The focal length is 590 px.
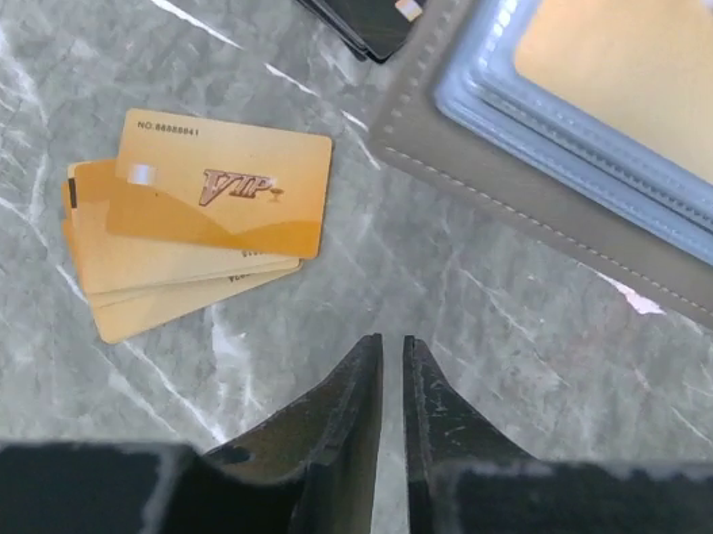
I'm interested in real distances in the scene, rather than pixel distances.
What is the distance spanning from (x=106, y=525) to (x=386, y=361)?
0.220 meters

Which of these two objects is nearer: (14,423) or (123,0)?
(14,423)

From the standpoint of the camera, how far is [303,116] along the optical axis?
264 millimetres

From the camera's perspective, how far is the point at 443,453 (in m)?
0.075

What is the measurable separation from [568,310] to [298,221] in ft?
0.413

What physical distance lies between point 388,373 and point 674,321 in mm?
135

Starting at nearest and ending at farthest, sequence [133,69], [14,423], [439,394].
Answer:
[439,394]
[14,423]
[133,69]

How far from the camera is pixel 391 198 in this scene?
10.22 inches

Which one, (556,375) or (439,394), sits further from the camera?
(556,375)

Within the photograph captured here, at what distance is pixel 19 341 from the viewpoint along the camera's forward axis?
24.5 centimetres

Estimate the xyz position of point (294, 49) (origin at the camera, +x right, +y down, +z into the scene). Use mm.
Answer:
(-27, -98, 269)

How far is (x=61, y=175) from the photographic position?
256 mm

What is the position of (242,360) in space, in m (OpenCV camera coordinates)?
(-0.046, 0.039, 0.247)

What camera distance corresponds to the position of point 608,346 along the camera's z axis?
0.253m

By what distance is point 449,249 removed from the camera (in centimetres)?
25.7

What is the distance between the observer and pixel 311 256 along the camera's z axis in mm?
247

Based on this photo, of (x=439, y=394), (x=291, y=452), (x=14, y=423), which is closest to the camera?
(x=291, y=452)

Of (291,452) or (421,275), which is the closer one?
(291,452)

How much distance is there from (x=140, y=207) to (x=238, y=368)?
7.7 centimetres

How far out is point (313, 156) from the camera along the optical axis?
255 millimetres

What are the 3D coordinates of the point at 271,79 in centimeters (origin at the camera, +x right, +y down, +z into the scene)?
(-3.7, -8.3, 26.6)

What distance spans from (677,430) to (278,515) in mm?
258

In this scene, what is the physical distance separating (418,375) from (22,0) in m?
0.258
